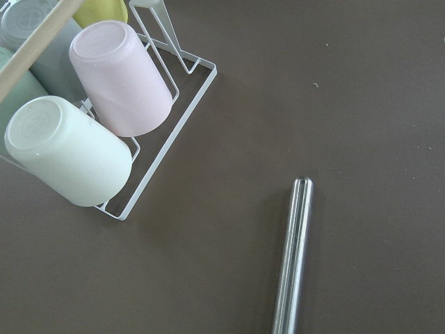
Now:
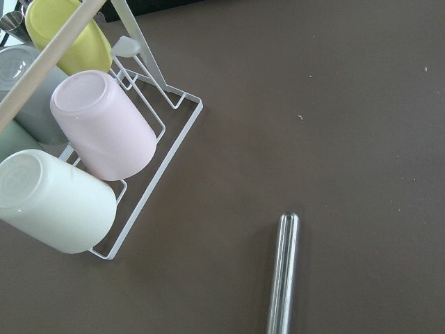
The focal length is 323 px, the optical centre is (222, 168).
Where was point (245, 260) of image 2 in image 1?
[257, 223]
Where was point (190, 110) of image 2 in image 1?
[204, 77]
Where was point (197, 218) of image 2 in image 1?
[210, 182]
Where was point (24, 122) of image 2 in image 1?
[40, 74]
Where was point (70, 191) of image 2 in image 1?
[88, 139]
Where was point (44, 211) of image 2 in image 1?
[62, 156]
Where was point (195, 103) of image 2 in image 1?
[209, 69]
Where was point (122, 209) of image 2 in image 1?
[134, 171]
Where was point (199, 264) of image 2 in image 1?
[211, 226]
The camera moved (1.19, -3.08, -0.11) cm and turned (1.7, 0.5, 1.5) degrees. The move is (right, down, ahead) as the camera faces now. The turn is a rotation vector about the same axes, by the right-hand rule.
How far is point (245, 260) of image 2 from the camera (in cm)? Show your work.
Match in image 1: (257, 223)
Lens distortion: small
Without the rotation = (257, 223) rotated by (-1.7, -0.5, -1.5) degrees = (256, 232)
Disparity in y = 232 - 260 = -28 px
Pixels from centre = 232 - 168 = 64 px
Depth = (focal length · move down - pixels from centre · move ahead) / disparity = (323 · (-3.08) - 64 · (-0.11)) / (-28) = (-994.84 - (-7.04)) / (-28) = -987.8 / (-28) = 35.3 cm
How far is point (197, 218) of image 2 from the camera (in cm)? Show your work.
Match in image 1: (210, 182)
Lens distortion: small
Without the rotation = (210, 182) rotated by (-1.7, -0.5, -1.5) degrees = (208, 192)
Disparity in y = 192 - 218 = -26 px
Pixels from centre = 192 - 168 = 24 px
Depth = (focal length · move down - pixels from centre · move ahead) / disparity = (323 · (-3.08) - 24 · (-0.11)) / (-26) = (-994.84 - (-2.64)) / (-26) = -992.2 / (-26) = 38.2 cm
